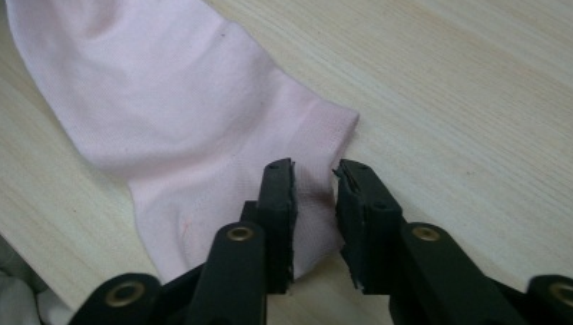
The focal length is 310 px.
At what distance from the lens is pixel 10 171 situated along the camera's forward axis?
0.128 metres

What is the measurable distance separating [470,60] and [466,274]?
11.1cm

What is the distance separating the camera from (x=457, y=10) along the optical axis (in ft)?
0.465

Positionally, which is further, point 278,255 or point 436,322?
point 278,255

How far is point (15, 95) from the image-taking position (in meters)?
0.139

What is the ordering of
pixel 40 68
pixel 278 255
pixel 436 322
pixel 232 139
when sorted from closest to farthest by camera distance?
pixel 436 322, pixel 278 255, pixel 232 139, pixel 40 68

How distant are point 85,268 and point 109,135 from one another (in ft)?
0.167

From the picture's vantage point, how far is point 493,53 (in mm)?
134

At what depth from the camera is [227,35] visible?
5.25 inches

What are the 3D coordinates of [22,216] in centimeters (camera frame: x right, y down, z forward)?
(-10.4, 2.1, 12.2)

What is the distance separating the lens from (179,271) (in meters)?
0.092

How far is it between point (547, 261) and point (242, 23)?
0.155 metres

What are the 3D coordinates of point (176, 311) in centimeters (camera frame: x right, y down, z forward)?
(-2.2, 3.0, 6.1)

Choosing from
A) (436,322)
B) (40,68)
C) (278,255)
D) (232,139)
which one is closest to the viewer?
(436,322)

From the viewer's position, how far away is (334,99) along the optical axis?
0.131m

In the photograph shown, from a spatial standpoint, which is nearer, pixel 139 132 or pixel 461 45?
pixel 139 132

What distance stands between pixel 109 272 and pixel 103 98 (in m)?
0.064

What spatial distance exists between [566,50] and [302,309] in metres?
0.154

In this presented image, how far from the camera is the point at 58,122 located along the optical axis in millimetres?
134

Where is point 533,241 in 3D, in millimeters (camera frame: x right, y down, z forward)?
(89, 29, 111)

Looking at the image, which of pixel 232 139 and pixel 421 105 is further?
pixel 421 105

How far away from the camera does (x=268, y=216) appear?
0.072 meters

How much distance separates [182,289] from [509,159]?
0.411ft
